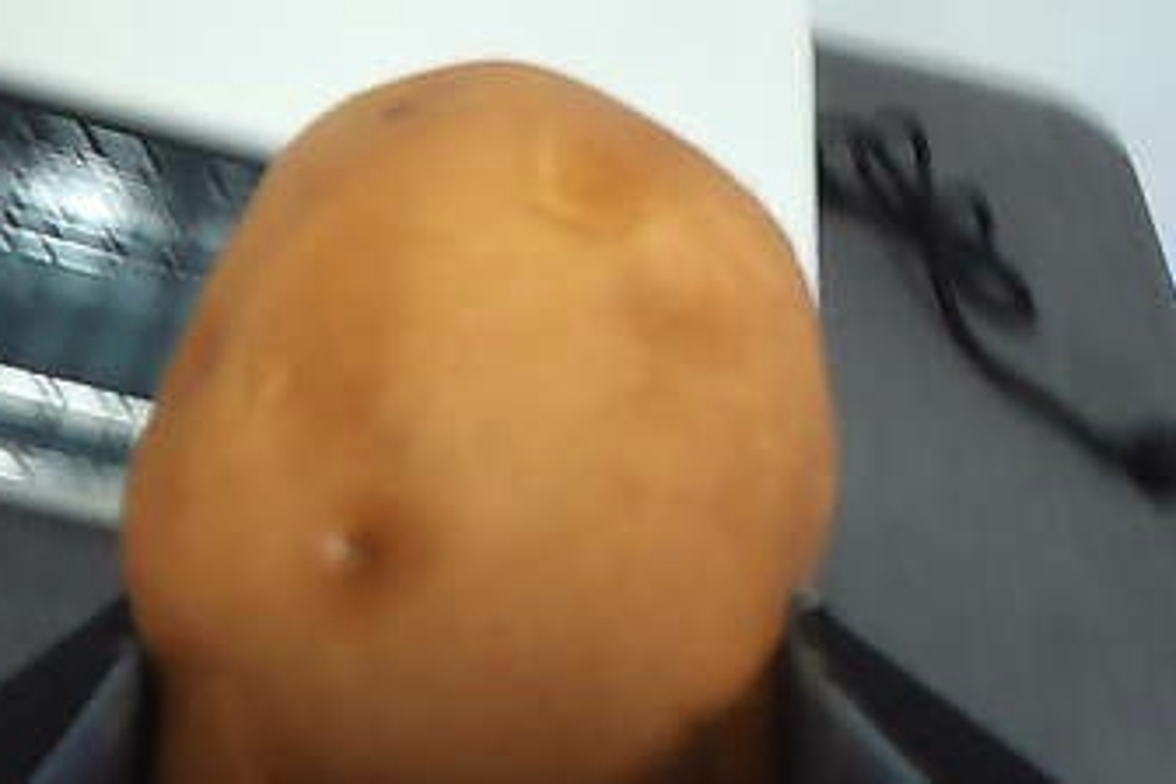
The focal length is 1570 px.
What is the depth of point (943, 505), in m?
0.712
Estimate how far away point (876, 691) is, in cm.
11.3
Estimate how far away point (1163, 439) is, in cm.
75.8
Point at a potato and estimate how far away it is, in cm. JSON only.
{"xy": [481, 491], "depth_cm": 10.5}
